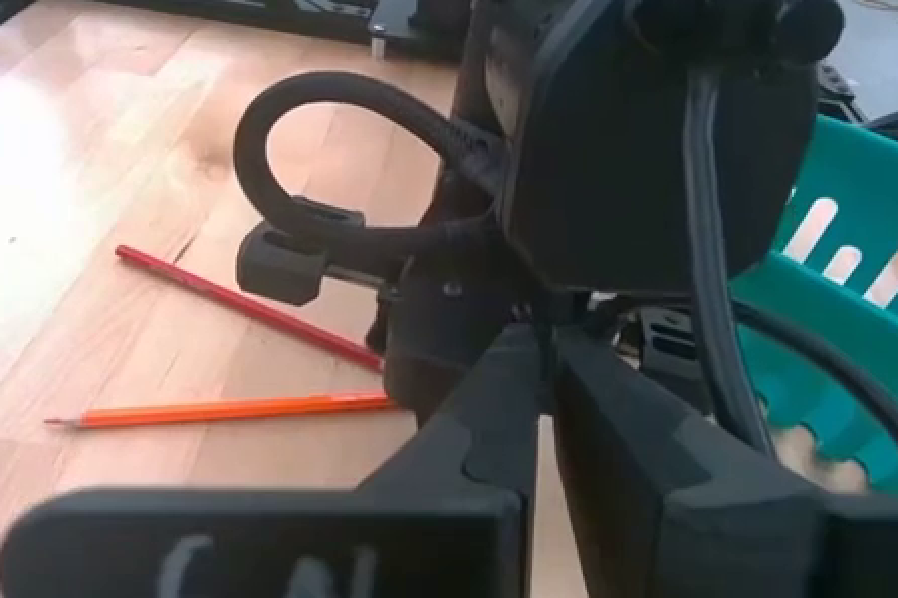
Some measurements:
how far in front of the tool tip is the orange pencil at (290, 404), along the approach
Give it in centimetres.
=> Depth-wise, along the approach, the orange pencil at (290, 404) lies in front of the fingers by 16.0 centimetres.
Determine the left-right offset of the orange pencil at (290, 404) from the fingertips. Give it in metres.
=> With respect to the gripper tips, the lateral displacement of the orange pencil at (290, 404) is 0.093 metres left.
